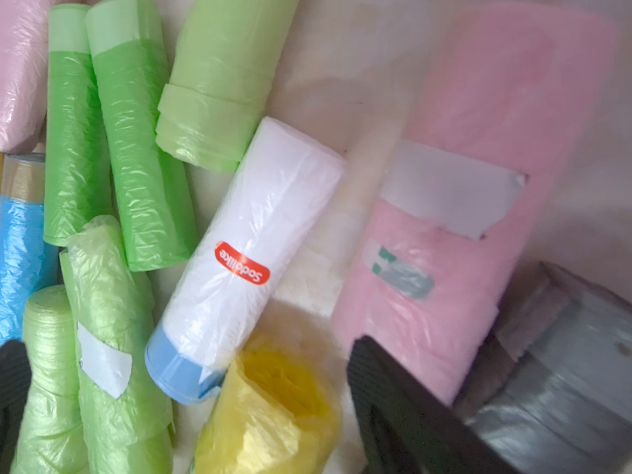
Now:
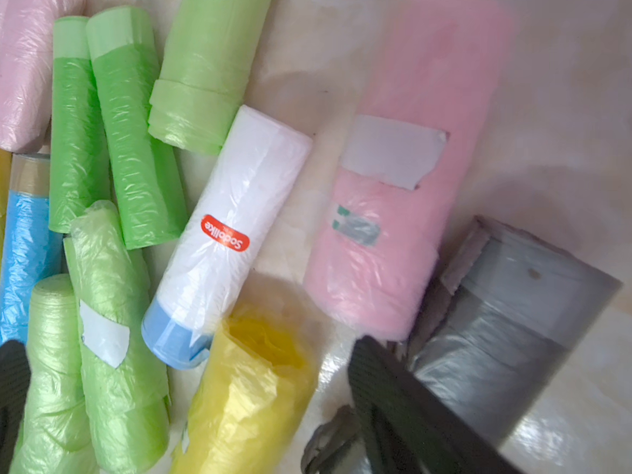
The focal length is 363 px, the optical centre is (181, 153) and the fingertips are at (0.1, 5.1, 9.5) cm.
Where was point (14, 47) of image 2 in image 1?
[5, 37]
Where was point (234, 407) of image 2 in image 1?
[249, 458]
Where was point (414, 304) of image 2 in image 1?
[467, 365]
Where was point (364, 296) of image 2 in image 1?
[410, 357]
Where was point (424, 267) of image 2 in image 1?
[481, 325]
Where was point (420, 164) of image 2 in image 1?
[490, 210]
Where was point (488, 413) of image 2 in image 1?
out of view
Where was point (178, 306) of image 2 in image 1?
[186, 339]
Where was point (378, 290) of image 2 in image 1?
[427, 352]
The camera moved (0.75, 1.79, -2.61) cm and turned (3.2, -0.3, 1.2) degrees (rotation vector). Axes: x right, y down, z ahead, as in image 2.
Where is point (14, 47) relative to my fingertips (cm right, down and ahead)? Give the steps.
Match in image 1: (5, 37)
Lens distortion: small, but non-square pixels can throw off triangulation
Depth ≈ 28.2 cm
Right of the camera ≈ -13.0 cm
Down from the camera ≈ -7.7 cm
From the fingertips = (right, down, depth) − fingertips = (-13.0, -7.7, 28.2) − (0.1, 5.1, 9.5) = (-13.1, -12.8, 18.7) cm
Between the fingers? no
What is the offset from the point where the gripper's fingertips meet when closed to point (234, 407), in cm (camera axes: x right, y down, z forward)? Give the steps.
Match in image 1: (249, 458)
Lens distortion: small
With the camera's turn undone = (249, 458) rotated by (-3.2, 0.3, -1.2) degrees = (261, 493)
Disparity in y = 493 − 407 = 86 px
Pixels from centre = 493 − 153 = 340 px
Depth = (focal length × move down − pixels from centre × move ahead) / disparity = (363 × 1.79 − 340 × (-2.61)) / 86 = (649.77 − (-887.4)) / 86 = 1537.17 / 86 = 17.9 cm
Right of the camera ≈ 2.6 cm
Down from the camera ≈ 11.7 cm
From the fingertips = (right, down, depth) − fingertips = (2.6, 11.7, 17.9) − (0.1, 5.1, 9.5) = (2.5, 6.6, 8.4) cm
Between the fingers? no
